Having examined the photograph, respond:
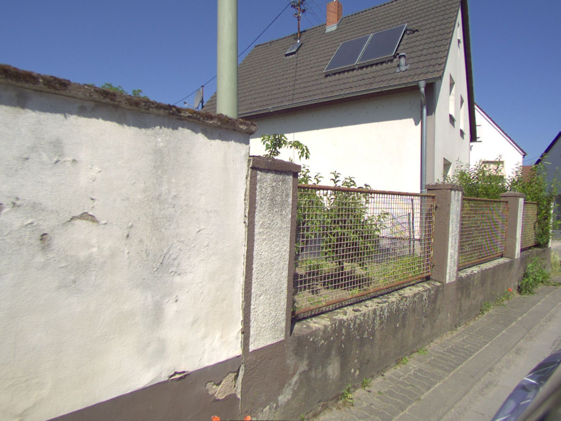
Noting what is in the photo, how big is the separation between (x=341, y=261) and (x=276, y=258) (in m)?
2.55

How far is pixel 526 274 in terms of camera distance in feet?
22.3

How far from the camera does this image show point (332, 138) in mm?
10835

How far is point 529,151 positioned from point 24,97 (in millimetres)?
34687

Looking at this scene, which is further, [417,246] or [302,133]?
[302,133]

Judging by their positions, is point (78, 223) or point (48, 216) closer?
point (48, 216)

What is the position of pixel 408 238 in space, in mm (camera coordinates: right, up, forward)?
(1282, -271, 3621)

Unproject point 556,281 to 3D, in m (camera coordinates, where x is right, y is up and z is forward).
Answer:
(5.51, -1.37, 7.43)

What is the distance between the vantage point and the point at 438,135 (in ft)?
31.9

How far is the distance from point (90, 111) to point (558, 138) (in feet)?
161

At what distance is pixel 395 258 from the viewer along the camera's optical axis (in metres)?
7.91

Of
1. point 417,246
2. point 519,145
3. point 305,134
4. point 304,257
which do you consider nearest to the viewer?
point 417,246

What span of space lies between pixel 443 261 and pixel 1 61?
342 inches

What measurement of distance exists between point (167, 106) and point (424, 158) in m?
8.84

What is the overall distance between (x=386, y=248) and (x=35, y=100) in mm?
9214

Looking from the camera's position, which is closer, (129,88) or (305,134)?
(129,88)

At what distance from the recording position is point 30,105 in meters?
1.19

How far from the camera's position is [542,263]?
7.65 metres

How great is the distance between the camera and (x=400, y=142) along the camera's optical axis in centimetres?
979

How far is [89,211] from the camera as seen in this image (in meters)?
1.39

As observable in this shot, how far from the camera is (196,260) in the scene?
33.6 feet

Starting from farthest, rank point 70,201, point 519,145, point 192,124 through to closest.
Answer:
point 519,145 → point 192,124 → point 70,201

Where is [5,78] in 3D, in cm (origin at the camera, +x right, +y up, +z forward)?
(-95, 44, 113)
